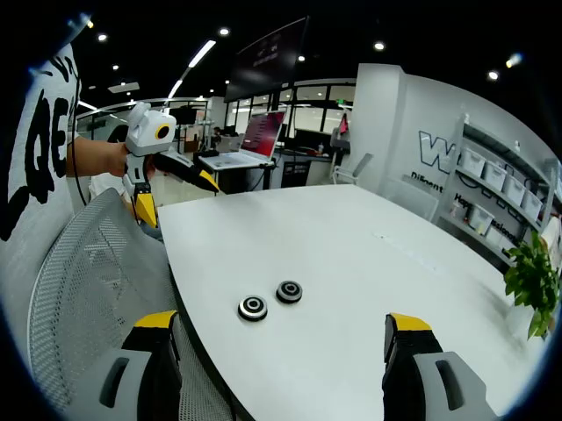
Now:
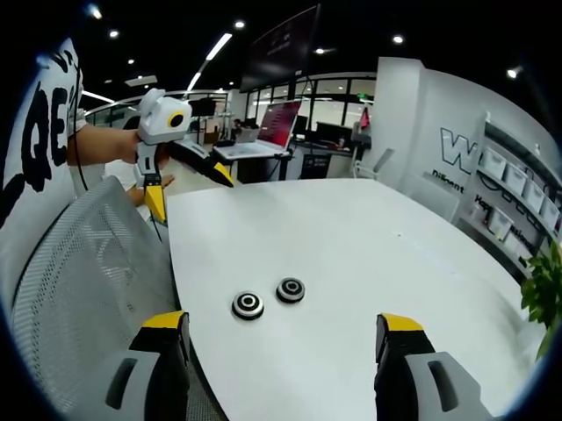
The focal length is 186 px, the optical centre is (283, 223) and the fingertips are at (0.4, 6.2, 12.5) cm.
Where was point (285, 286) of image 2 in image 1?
[285, 288]
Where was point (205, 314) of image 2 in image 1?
[214, 317]
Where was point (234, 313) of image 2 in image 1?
[241, 315]
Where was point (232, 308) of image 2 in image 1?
[238, 311]
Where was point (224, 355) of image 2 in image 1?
[236, 356]
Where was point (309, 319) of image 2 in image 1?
[309, 319]
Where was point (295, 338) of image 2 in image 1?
[298, 336]
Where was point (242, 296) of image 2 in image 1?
[247, 299]
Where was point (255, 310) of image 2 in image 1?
[260, 312]
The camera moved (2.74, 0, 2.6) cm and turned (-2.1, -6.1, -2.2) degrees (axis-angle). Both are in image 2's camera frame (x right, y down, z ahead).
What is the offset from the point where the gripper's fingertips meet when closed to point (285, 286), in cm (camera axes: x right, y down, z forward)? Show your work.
Match in image 1: (285, 288)
Lens distortion: small
Without the rotation = (285, 288) rotated by (2.1, 6.1, 2.2) degrees = (302, 281)
Parallax in x = 302 - 285 = 17 px
Pixels from centre = 302 - 283 = 19 px
Depth = (focal length * move right - pixels from centre * move ahead) / parallax = (186 * 2.74 - 19 * 2.6) / 17 = (509.64 - 49.4) / 17 = 460.24 / 17 = 27.1 cm
Right of the camera ~ 0.4 cm
Down from the camera ~ 9.5 cm
From the fingertips = (right, down, depth) - fingertips = (0.4, 9.5, 27.1) - (0.4, 6.2, 12.5) = (0.0, 3.3, 14.6) cm
Would closing now pinch that exact spot? no
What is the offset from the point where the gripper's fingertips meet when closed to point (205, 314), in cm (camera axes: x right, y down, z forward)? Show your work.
Match in image 1: (214, 317)
Lens distortion: significant, but it mostly cancels in the depth
Without the rotation = (214, 317) rotated by (2.1, 6.1, 2.2) degrees = (234, 303)
Parallax in x = 234 - 205 = 29 px
Pixels from centre = 234 - 283 = -49 px
Depth = (focal length * move right - pixels from centre * move ahead) / parallax = (186 * 2.74 - (-49) * 2.6) / 29 = (509.64 - (-127.4)) / 29 = 637.04 / 29 = 22.0 cm
Right of the camera ~ -10.7 cm
Down from the camera ~ 12.6 cm
From the fingertips = (right, down, depth) - fingertips = (-10.7, 12.6, 22.0) - (0.4, 6.2, 12.5) = (-11.1, 6.4, 9.5) cm
Would closing now pinch that exact spot? no
